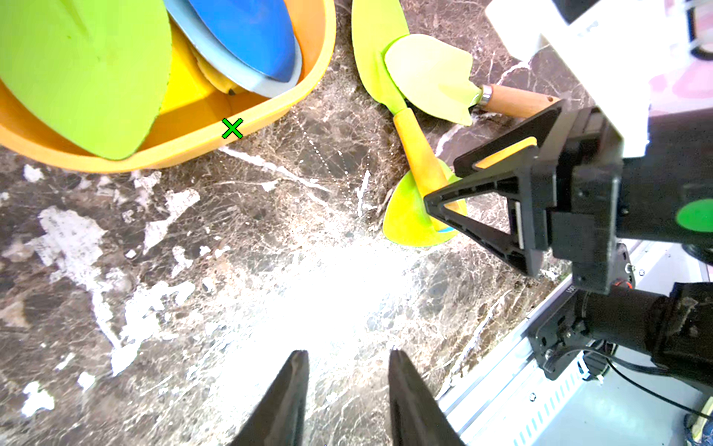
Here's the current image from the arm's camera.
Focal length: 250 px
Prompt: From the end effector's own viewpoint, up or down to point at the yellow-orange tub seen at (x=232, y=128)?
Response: up

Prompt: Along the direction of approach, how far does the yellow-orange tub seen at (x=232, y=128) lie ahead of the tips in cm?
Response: 6.5

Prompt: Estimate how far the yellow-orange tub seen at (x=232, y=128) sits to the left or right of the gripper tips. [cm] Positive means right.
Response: -5.7

